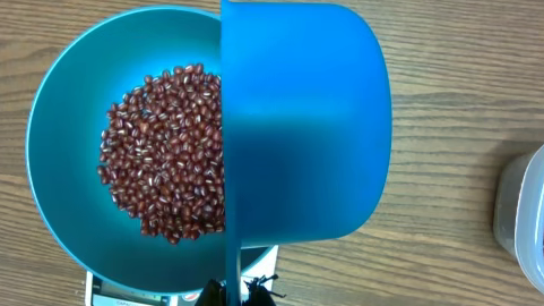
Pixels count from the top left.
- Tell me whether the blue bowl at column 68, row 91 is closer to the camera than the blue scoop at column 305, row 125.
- no
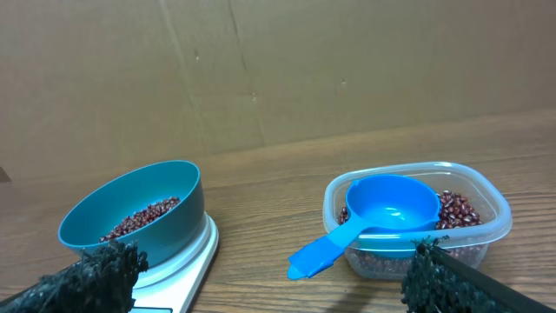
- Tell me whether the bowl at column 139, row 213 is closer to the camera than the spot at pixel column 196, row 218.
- no
